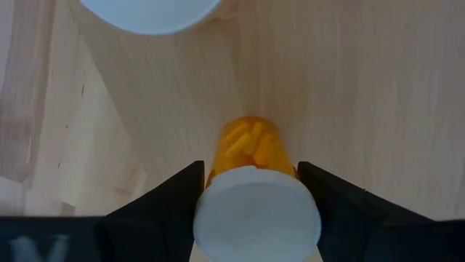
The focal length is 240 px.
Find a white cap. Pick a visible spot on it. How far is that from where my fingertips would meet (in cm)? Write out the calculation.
Where the fingertips would meet: pixel (255, 174), depth ~ 11.0 cm
White cap: pixel (219, 178), depth ~ 8.0 cm
Ahead = object depth - fingertip depth = 8.0 - 11.0 = -3.0 cm
Right of the fingertips ~ -1.5 cm
Down from the fingertips ~ -0.4 cm
Straight-line distance = sqrt(ahead**2 + right**2 + down**2) = sqrt((-3.0)**2 + (-1.5)**2 + (-0.4)**2) = 3.4 cm
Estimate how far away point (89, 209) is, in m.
0.226
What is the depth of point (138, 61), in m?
0.124
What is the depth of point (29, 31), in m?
0.160
